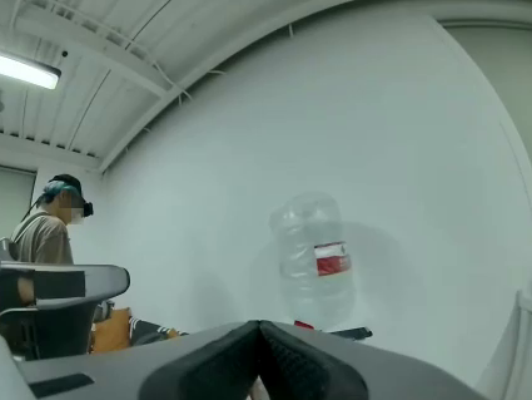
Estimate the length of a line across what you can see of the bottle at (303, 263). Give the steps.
Real span ≈ 24.0 cm
Edge pixels: (278, 268), (348, 255)
Span in the image = √((348 − 278)² + (268 − 255)²) = 71 px
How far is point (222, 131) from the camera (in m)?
1.24
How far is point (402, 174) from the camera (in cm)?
69.9
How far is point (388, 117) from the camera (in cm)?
73.5
